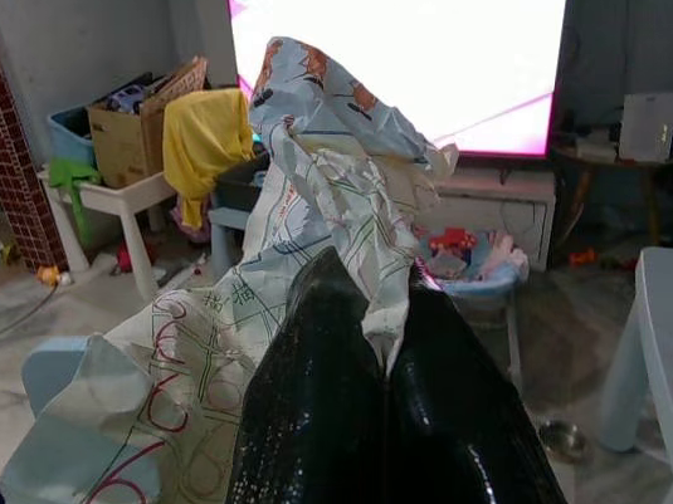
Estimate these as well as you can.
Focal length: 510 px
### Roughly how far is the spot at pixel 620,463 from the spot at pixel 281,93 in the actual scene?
About 114.7cm.

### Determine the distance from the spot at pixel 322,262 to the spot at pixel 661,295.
About 93.2cm.

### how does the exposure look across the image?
it's uneven, with the brightest area blown out to white while much of the room looks dim.

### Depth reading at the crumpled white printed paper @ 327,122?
About 9.8cm.

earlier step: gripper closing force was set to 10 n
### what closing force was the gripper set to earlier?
it was set to 10 n.

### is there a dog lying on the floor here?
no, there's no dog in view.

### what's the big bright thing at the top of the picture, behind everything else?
it's a large screen that looks like a tv, showing mostly white with some pink.

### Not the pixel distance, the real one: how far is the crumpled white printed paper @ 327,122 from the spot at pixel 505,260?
About 114.5cm.

